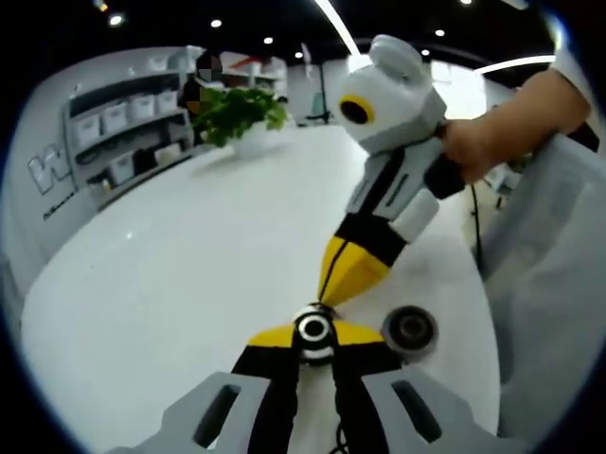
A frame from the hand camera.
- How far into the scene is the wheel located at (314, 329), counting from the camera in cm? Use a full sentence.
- The camera sees the wheel located at (314, 329) at a depth of 12.4cm.
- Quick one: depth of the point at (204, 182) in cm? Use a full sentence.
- In this image, the depth of the point at (204, 182) is roughly 50.6cm.
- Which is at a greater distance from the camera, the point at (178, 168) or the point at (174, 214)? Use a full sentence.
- Of the point at (178, 168) and the point at (174, 214), the camera is farther from the point at (178, 168).
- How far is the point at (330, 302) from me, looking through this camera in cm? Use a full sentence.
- From the lens, the point at (330, 302) is about 13.4cm away.
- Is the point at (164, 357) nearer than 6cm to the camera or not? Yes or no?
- no
